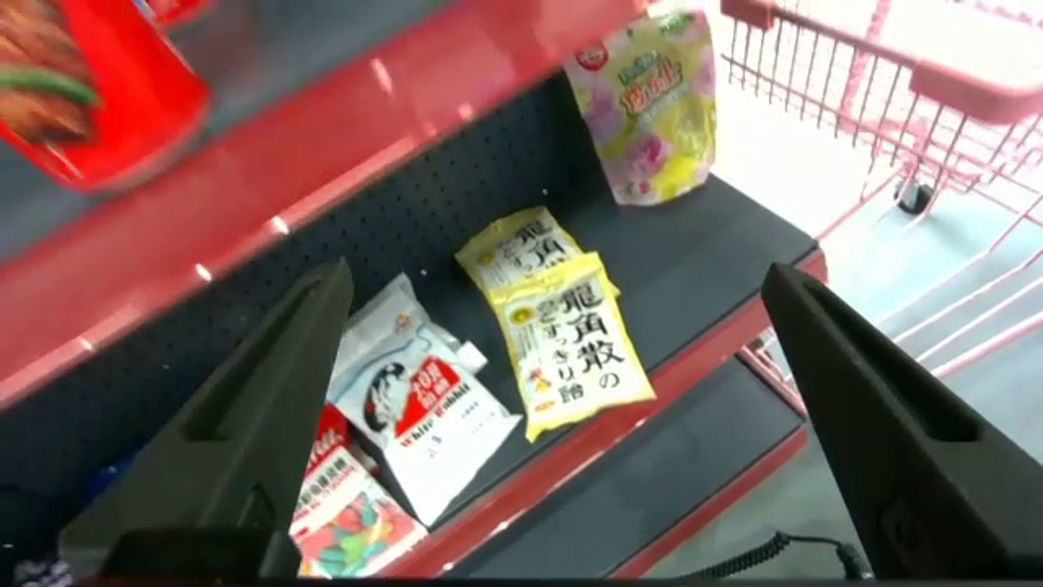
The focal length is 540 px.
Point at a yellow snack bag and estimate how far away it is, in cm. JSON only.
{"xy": [580, 375], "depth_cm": 53.5}
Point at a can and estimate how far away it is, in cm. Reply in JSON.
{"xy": [103, 92], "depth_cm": 17.3}
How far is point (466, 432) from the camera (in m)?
0.54
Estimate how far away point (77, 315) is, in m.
0.20
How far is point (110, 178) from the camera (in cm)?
18.9
